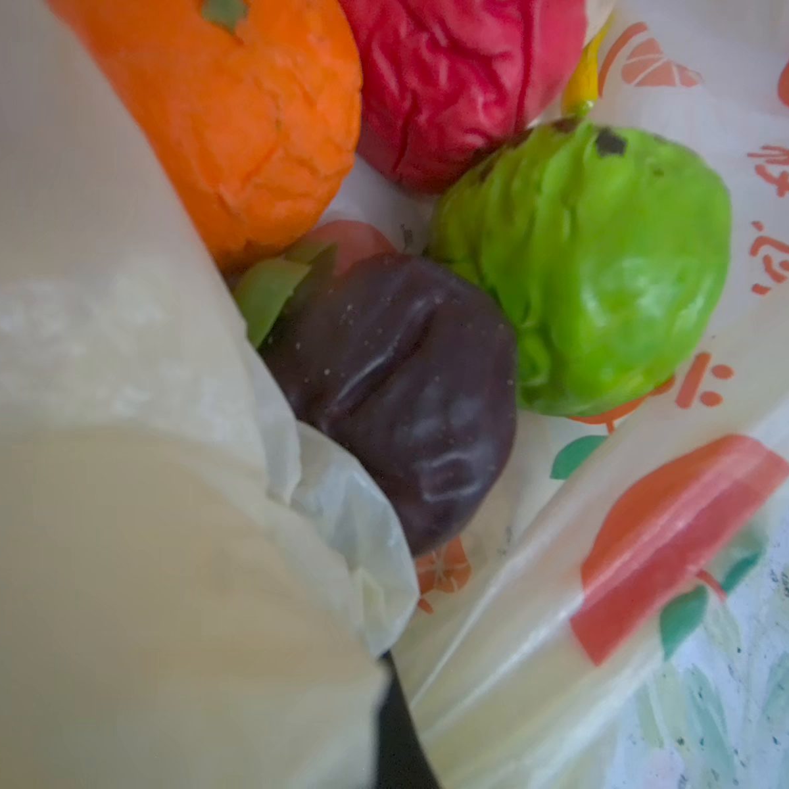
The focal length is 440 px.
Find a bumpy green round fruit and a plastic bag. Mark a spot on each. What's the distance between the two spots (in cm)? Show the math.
Bumpy green round fruit: pixel (586, 225), depth ≈ 9.3 cm
Plastic bag: pixel (617, 532), depth ≈ 9.3 cm
Gap in the image plane ≈ 6.1 cm
Depth gap = 9.3 − 9.3 = 0.0 cm
Straight-line distance = √(gap in the image plane² + depth gap²) = √(6.1² + 0.0²) = 6.1 cm
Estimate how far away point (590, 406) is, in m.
0.105
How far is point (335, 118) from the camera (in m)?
0.090
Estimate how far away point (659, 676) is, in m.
0.166
